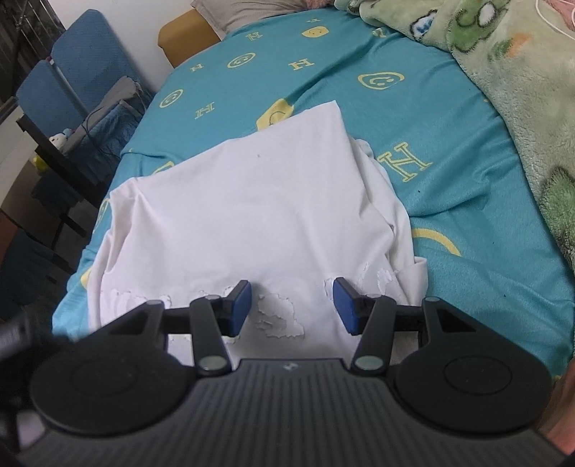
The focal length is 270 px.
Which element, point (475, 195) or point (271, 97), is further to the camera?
point (271, 97)

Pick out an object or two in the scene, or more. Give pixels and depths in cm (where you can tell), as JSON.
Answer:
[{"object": "shirt", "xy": [248, 215], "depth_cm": 18.2}, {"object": "sheet", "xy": [449, 119], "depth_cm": 26.5}, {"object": "green blanket", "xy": [518, 79]}]

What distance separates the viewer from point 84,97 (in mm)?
949

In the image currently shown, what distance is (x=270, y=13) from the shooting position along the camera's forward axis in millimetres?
699

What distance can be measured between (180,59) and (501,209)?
115.9cm

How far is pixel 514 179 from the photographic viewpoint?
195mm

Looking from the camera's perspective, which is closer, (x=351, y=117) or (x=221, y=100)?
(x=351, y=117)

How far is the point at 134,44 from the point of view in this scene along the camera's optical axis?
88.4 cm

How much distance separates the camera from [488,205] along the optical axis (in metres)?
0.20

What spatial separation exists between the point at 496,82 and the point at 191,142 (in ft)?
1.43

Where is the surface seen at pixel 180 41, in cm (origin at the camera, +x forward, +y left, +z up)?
(82.1, 44.6, 72.7)

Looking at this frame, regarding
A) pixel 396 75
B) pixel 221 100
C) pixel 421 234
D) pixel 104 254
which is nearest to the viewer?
pixel 421 234

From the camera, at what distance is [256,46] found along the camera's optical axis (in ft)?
1.94

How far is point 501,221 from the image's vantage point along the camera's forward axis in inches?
7.42

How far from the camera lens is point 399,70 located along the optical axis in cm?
35.9

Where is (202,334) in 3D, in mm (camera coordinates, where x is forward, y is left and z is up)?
(69, 26, -32)

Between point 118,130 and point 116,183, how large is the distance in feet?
1.91

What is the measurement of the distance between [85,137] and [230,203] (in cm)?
101.5
